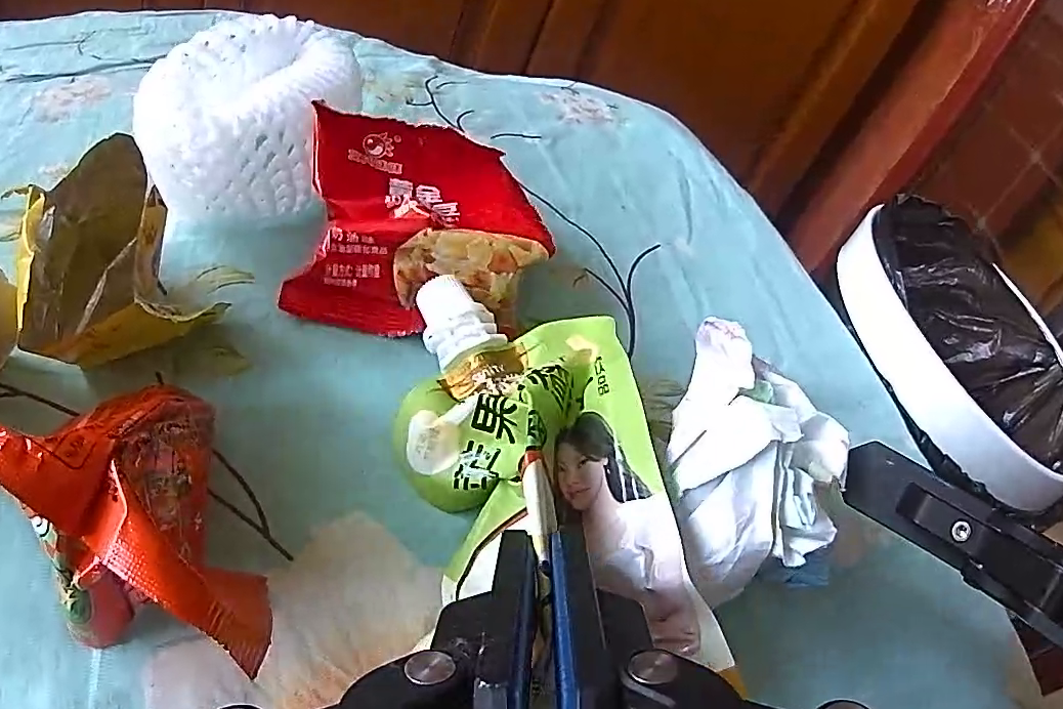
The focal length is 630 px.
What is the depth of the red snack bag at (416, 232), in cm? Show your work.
True size ~ 6.7 cm
Opposite edges: (327, 215), (547, 257)
Apparent size = sqrt((547 - 327)**2 + (257 - 215)**2) = 224 px
Distance = focal length * true size / apparent size = 630 * 6.7 / 224 = 18.8 cm
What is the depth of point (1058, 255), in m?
0.846
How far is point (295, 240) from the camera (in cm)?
20.0
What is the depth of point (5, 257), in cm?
15.4
